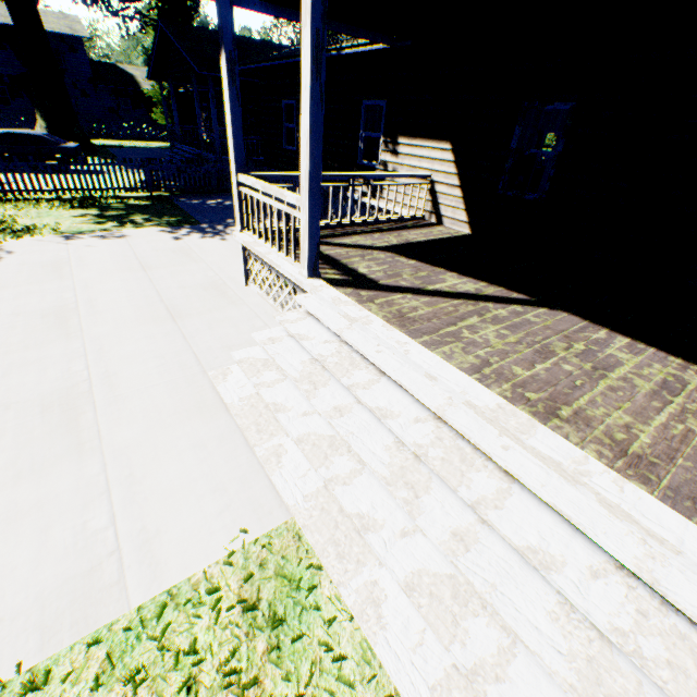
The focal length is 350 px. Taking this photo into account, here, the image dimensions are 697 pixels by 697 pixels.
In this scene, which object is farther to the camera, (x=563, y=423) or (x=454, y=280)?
(x=454, y=280)

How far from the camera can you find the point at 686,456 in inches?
105

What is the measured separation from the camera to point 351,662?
226 cm

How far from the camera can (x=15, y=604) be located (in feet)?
7.82

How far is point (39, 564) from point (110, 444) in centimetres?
116

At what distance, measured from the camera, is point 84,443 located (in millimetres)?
3551

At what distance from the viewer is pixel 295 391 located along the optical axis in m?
3.91

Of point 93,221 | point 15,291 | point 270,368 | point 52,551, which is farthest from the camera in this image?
point 93,221

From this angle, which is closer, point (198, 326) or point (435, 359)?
point (435, 359)

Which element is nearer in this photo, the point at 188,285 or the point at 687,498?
the point at 687,498

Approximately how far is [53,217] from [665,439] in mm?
14251

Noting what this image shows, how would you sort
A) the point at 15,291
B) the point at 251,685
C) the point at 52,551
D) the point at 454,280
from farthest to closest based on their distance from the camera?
the point at 15,291 → the point at 454,280 → the point at 52,551 → the point at 251,685

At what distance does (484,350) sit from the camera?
12.4 ft

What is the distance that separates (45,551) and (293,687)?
2.13m

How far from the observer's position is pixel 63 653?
7.20 feet

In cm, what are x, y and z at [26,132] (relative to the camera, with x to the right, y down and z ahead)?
(-1427, -959, 1545)

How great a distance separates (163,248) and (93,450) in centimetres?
657

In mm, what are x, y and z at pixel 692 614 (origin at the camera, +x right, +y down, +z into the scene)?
(1749, 1356, 1774)

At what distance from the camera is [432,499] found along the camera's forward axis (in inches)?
105

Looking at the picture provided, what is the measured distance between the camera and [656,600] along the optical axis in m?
2.00

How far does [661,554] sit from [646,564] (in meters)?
0.15

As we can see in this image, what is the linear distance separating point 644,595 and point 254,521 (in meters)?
2.71

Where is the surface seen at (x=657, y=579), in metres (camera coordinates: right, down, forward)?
(1.68, 1.26, 1.90)
